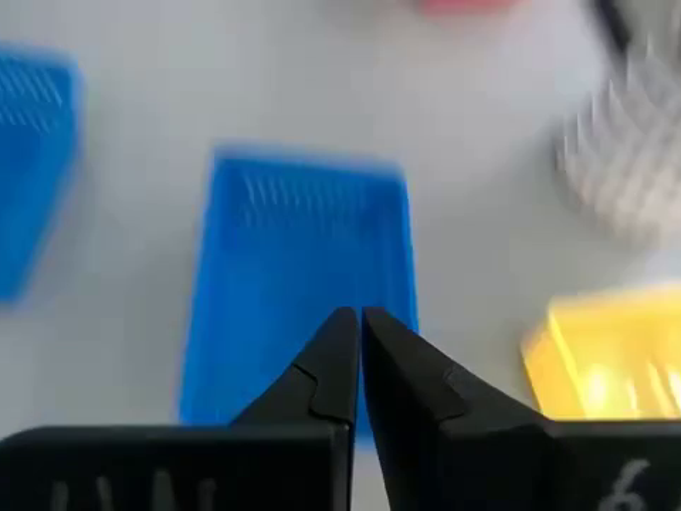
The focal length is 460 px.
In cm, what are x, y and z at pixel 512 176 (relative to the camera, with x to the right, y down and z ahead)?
(13.5, -6.2, 36.8)

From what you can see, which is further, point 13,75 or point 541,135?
point 541,135

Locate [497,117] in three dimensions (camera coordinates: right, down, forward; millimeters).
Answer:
(132, -117, 395)

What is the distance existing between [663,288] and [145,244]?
0.37 meters

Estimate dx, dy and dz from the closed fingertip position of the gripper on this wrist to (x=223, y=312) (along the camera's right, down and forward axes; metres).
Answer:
(-0.074, 0.015, 0.153)

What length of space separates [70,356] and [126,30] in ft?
0.83

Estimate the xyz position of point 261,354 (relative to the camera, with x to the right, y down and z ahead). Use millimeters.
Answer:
(-44, 55, 257)

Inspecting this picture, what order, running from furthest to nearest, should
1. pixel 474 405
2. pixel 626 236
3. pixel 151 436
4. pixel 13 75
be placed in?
1. pixel 626 236
2. pixel 13 75
3. pixel 474 405
4. pixel 151 436

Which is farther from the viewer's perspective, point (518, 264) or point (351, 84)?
point (351, 84)

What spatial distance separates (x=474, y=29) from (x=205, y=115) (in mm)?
274

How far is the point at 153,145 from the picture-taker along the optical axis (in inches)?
12.23

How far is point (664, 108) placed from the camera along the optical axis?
11.61 inches

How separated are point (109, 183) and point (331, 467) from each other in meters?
0.30

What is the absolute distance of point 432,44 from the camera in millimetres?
416

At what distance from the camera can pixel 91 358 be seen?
0.796ft

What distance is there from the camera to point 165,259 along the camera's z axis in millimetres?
278

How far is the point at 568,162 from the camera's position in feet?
1.23

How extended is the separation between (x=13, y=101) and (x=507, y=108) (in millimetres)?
369

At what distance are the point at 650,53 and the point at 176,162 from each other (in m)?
0.32

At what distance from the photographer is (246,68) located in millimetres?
358

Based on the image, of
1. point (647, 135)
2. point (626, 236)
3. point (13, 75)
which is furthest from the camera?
point (626, 236)

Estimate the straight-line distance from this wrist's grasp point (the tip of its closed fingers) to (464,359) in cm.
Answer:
19.9

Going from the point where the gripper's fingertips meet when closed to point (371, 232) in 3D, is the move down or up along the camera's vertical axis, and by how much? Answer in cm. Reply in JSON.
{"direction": "up", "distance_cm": 3.3}

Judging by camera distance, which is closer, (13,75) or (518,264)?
(13,75)

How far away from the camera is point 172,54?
34.8 centimetres

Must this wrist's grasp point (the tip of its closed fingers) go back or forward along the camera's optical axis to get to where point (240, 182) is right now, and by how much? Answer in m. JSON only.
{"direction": "forward", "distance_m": 0.155}

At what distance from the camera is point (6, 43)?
12.64 inches
